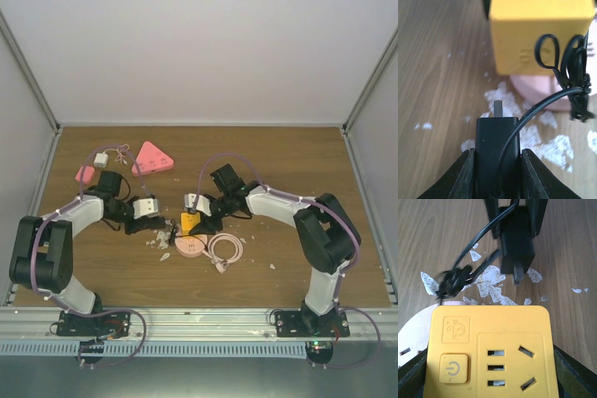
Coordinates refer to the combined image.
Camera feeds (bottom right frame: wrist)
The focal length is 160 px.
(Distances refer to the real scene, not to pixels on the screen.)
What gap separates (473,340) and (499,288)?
11.3cm

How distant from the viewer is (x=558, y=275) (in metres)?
0.19

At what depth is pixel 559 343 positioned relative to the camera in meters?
0.16

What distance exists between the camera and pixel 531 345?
0.250ft

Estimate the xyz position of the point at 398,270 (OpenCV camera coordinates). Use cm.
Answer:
(-12.0, -3.4, 19.0)

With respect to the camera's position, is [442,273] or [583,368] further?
[442,273]

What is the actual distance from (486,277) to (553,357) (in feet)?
0.42

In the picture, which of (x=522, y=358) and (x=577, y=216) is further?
(x=577, y=216)

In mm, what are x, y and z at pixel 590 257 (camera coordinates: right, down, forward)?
(113, -50, 201)

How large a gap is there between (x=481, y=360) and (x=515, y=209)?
12.0 cm

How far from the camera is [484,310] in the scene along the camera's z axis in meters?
0.08

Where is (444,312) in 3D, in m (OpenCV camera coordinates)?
(-0.026, 0.007, 0.079)

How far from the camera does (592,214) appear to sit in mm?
226

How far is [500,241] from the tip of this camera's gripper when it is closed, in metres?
0.09

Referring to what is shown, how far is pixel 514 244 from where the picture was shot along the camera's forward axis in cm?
12.5

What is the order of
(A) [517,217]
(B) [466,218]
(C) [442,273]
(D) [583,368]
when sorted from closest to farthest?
(D) [583,368]
(A) [517,217]
(C) [442,273]
(B) [466,218]

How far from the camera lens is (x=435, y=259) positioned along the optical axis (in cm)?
19.6

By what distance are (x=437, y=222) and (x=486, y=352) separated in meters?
0.21

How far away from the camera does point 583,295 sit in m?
0.18

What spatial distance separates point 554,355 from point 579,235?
189mm

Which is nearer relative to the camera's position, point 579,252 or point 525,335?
point 525,335

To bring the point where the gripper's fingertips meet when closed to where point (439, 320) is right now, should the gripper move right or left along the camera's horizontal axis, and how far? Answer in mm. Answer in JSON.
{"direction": "left", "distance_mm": 24}

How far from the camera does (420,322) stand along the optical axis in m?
0.14

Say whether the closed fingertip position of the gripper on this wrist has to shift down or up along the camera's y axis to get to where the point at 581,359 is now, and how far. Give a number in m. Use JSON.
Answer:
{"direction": "down", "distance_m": 0.025}

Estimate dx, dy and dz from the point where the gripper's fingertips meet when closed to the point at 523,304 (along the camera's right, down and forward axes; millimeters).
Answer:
(32, -27, 81)

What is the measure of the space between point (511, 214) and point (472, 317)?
0.10 meters

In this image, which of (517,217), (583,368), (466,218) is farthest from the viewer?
(466,218)
